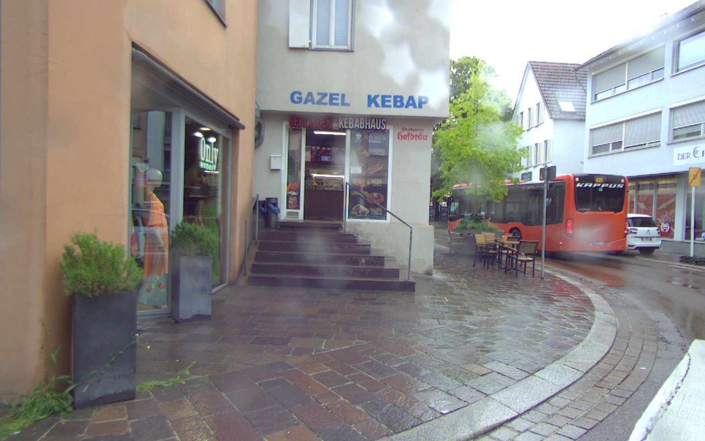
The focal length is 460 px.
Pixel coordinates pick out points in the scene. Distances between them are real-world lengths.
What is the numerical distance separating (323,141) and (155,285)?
7949mm

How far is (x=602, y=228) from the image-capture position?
15660mm

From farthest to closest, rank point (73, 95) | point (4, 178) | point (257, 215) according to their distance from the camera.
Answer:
point (257, 215)
point (73, 95)
point (4, 178)

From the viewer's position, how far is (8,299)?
3.32 metres

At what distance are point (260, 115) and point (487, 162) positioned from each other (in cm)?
886

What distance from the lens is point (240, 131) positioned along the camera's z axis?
8.39 metres

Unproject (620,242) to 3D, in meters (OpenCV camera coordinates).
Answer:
(9.46, 0.73, 15.83)

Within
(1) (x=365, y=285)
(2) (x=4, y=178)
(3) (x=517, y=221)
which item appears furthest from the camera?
(3) (x=517, y=221)

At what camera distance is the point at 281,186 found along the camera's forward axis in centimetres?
1059

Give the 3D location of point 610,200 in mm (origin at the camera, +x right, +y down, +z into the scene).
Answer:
(8882, -651, 15409)

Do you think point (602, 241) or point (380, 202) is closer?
point (380, 202)

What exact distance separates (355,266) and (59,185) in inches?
217

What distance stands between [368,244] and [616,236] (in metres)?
10.5

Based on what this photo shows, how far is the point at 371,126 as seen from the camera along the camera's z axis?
10.4 meters

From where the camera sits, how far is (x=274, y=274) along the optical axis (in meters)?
8.46

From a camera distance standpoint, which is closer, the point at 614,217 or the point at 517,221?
the point at 614,217

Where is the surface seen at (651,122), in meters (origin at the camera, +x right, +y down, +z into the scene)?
(13.13, -4.15, 19.68)

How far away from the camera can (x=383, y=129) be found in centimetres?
1037

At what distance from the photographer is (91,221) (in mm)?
3934

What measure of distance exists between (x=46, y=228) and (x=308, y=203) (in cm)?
1083

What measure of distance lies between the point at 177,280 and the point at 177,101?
7.23ft

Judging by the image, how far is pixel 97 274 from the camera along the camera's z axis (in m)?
3.42

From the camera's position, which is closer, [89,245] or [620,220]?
[89,245]
